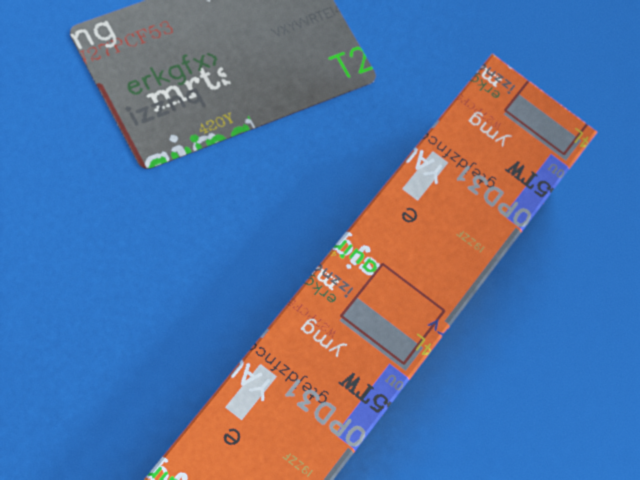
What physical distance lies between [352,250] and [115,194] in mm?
83

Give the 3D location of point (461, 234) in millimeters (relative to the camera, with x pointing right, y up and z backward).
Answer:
(41, 2, -579)

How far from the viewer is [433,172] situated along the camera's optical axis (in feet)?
1.921

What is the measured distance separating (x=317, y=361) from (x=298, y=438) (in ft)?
0.077

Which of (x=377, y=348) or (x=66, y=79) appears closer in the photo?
(x=377, y=348)

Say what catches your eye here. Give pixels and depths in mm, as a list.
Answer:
- card (215,68): 633 mm

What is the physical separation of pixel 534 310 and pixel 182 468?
14.4 centimetres

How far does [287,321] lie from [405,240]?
1.75 inches

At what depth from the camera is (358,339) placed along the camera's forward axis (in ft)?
1.832

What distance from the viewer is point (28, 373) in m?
0.579

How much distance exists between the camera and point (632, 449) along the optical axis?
612 millimetres

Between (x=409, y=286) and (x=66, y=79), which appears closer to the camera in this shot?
(x=409, y=286)

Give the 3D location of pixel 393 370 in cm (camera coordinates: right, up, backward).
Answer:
(2.1, -3.6, -55.7)

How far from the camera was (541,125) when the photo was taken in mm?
600

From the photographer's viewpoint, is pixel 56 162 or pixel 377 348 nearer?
pixel 377 348

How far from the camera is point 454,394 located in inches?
23.87

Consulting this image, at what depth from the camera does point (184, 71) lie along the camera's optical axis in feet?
2.067

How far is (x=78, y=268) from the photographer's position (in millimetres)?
596
